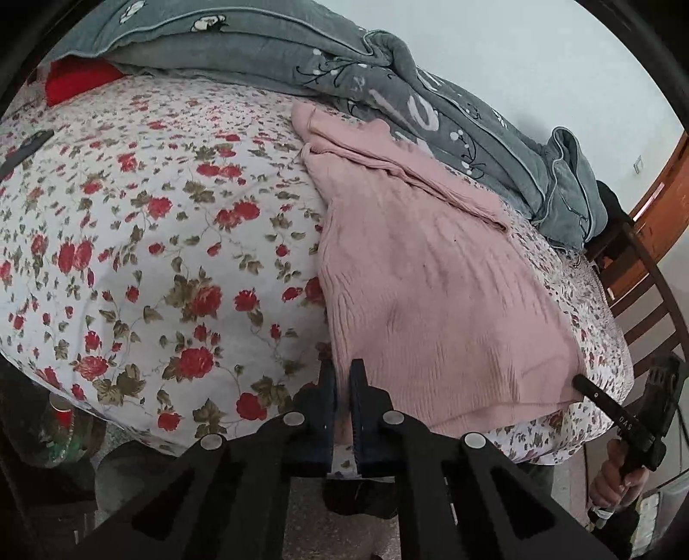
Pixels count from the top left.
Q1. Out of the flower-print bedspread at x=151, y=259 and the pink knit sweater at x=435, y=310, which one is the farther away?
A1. pink knit sweater

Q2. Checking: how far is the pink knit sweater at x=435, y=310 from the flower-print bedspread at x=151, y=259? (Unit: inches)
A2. 8.0

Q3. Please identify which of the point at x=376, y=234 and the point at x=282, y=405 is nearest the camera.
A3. point at x=282, y=405

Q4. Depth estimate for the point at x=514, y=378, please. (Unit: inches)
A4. 7.5

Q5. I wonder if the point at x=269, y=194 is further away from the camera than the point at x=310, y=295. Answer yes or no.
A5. Yes

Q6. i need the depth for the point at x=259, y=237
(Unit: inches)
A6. 6.7

